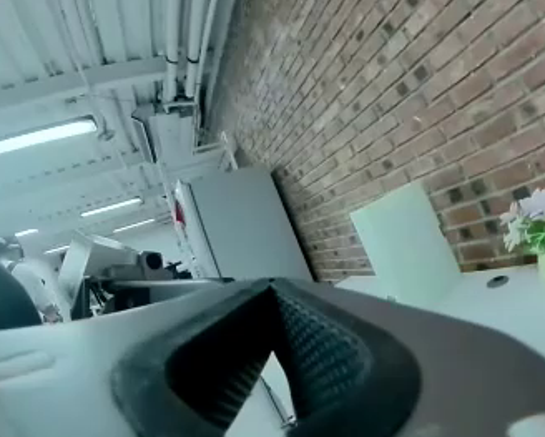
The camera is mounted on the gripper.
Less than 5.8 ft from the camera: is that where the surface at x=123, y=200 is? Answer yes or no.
no
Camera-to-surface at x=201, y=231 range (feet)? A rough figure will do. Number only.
4
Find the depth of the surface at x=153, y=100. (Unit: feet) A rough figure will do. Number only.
8
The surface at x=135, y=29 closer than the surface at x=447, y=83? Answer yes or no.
no
